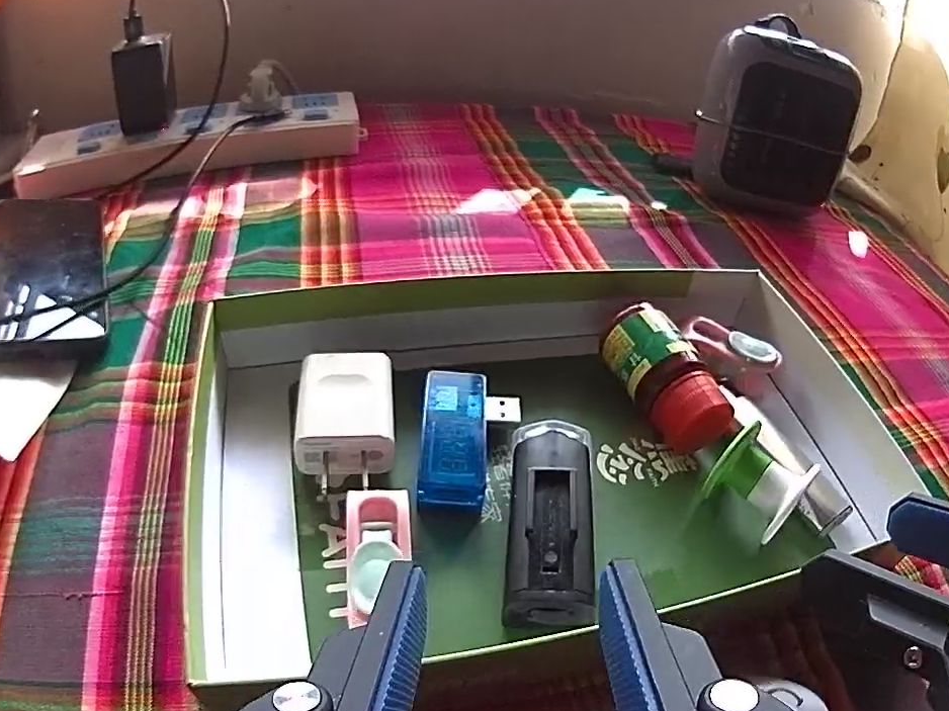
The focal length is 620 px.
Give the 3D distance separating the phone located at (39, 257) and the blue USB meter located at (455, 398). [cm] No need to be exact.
It's about 23 centimetres.

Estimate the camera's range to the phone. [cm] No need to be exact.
Estimated at 24 centimetres.

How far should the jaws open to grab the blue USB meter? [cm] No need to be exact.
About 2 centimetres across.

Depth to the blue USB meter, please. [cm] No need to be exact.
Close to 22 centimetres.

